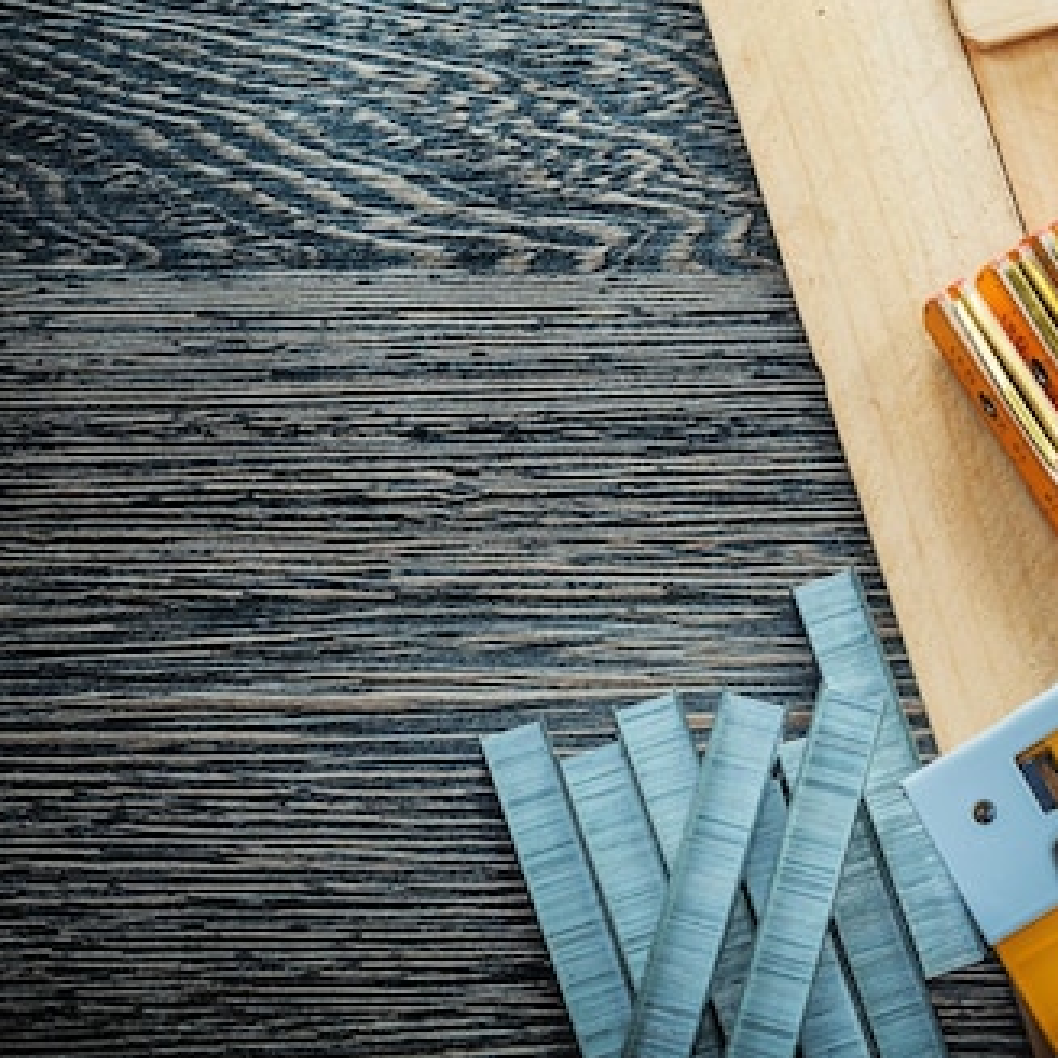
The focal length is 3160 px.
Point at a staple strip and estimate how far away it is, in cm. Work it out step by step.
Pixel: (888, 771)
Endpoints: (823, 577), (952, 972)
Size in pixels = sqrt((952 - 823)**2 + (972 - 577)**2) = 416 px
Real size ~ 9.2 cm
Distance = focal length * real size / size in pixels = 3160 * 9.2 / 416 = 69.9 cm
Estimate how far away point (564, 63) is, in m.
0.73
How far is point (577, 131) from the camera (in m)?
0.72
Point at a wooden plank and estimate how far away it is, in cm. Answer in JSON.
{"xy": [881, 253], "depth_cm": 72.1}
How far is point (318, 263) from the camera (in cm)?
72.0
